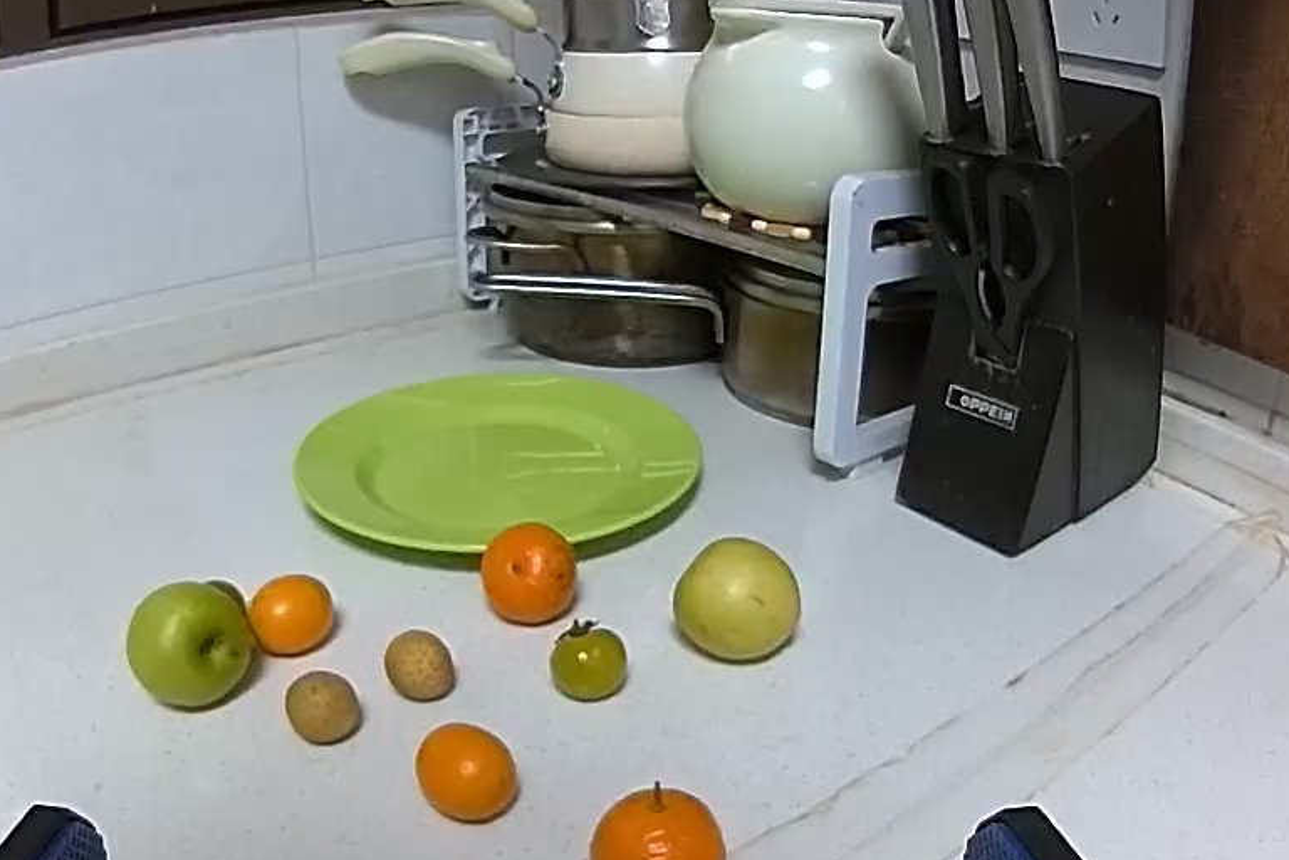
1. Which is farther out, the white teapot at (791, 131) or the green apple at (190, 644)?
The white teapot.
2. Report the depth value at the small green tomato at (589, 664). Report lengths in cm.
About 39.3 centimetres from the camera.
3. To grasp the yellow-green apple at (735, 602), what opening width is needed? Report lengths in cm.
Close to 5.2 centimetres.
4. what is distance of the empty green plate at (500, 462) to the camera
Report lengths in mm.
Somewhere near 588 millimetres.
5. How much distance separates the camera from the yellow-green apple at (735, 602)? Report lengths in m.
Looks like 0.401 metres.
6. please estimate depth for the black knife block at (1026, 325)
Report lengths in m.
Estimated at 0.453 metres.
